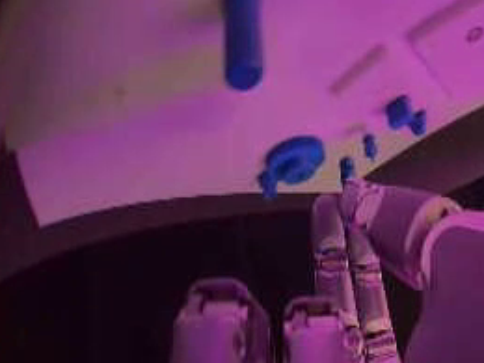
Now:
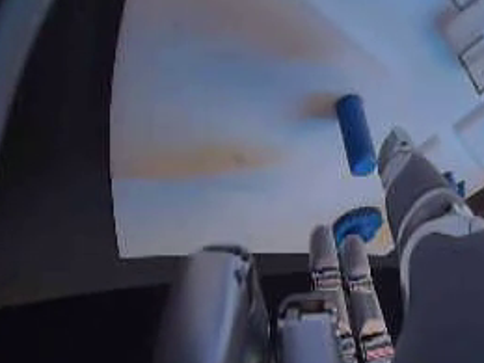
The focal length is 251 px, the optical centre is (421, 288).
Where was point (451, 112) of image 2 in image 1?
[400, 13]
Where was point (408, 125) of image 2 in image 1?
[339, 29]
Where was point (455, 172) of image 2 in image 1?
[410, 96]
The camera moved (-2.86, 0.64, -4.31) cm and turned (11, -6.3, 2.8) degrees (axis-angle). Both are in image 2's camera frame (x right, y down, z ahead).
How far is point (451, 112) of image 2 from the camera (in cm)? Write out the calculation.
In image 1: (400, 13)
Lens distortion: too large to triangulate
Depth ~ 18.6 cm
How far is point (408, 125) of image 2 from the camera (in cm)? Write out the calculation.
In image 1: (339, 29)
Lens distortion: too large to triangulate
Depth ~ 18.2 cm
